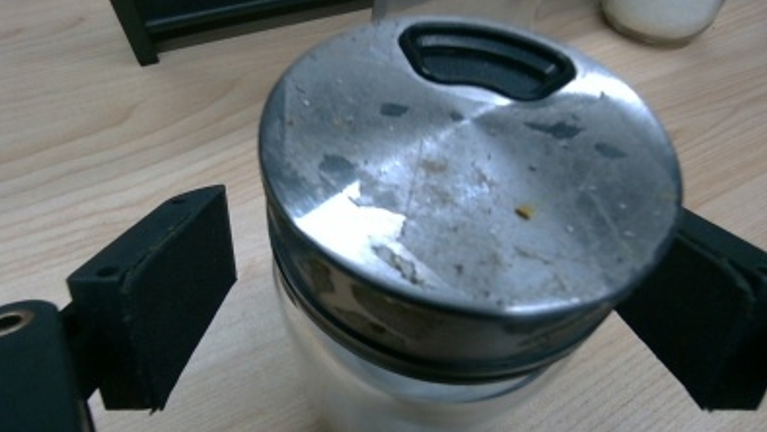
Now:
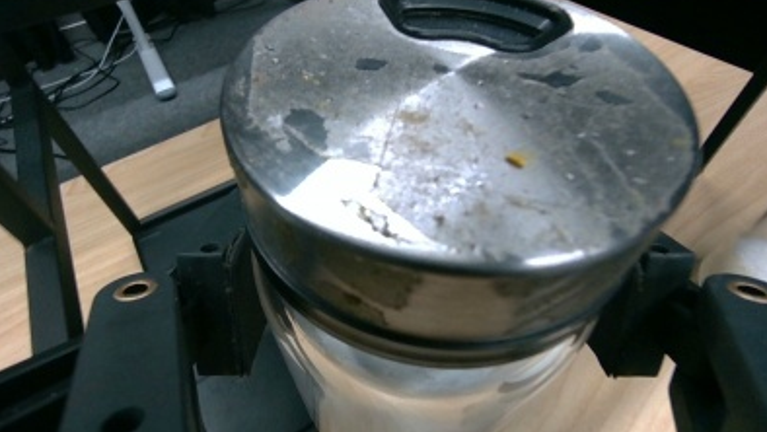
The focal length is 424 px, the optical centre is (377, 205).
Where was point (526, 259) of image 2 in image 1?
moved
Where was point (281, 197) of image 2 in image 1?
moved
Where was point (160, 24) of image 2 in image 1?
out of view
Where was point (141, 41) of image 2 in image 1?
out of view
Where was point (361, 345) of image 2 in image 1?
on the gripper
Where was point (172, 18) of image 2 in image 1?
out of view
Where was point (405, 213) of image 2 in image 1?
moved
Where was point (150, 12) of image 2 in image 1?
out of view
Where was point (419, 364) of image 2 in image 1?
on the gripper
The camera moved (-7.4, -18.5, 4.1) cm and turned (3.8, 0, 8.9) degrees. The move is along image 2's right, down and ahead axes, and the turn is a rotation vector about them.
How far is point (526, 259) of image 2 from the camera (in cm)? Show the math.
Same point in image 1: it moved, so can't triangulate
Estimated depth: about 4.7 cm
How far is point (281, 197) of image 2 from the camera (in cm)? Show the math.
Same point in image 1: it moved, so can't triangulate
Estimated depth: about 5.1 cm
